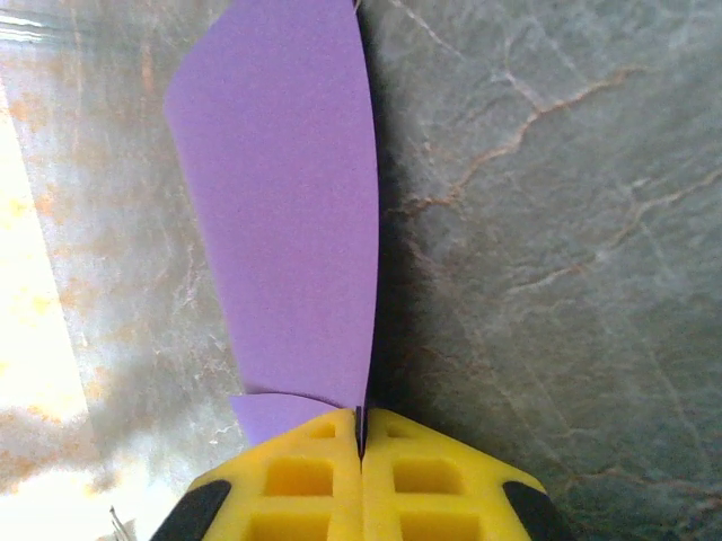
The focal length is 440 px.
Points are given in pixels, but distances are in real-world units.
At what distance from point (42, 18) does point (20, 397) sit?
52.7cm

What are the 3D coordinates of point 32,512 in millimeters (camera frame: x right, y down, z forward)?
(-455, 335, 598)

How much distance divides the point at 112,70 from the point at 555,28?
214 millimetres

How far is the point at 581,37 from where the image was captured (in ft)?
0.179

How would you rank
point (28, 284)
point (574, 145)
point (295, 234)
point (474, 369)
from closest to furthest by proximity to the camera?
1. point (574, 145)
2. point (474, 369)
3. point (295, 234)
4. point (28, 284)

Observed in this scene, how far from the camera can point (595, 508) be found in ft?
0.215

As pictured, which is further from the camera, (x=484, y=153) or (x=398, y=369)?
(x=398, y=369)

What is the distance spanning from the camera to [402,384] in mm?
93

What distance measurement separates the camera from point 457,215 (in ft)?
0.243

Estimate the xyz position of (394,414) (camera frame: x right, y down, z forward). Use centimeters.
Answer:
(0.6, 2.9, 8.6)

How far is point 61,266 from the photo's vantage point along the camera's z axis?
49.8 centimetres

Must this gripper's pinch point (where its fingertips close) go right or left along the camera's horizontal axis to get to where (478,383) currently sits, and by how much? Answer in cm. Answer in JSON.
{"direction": "right", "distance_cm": 2.0}

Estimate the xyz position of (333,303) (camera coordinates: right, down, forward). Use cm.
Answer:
(-0.8, 0.9, 10.4)

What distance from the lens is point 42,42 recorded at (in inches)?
12.48

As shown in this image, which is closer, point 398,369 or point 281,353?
point 398,369

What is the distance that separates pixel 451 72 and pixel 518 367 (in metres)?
0.048

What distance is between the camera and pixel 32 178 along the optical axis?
0.540 meters

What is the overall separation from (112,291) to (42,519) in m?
0.521

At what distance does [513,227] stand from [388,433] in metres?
0.043

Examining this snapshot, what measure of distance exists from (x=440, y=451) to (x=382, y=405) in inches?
1.12

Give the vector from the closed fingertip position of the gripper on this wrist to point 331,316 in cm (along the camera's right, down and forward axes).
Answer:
(-0.9, -2.3, 1.3)

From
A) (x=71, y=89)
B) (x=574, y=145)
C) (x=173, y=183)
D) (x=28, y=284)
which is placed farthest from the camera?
(x=28, y=284)

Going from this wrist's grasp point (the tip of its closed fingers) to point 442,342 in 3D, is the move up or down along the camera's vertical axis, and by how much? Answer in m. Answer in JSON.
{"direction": "up", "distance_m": 0.021}

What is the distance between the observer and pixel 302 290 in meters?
0.113

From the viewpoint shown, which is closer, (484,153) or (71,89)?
(484,153)

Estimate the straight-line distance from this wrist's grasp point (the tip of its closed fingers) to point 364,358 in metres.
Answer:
0.016

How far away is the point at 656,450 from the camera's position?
0.189 feet
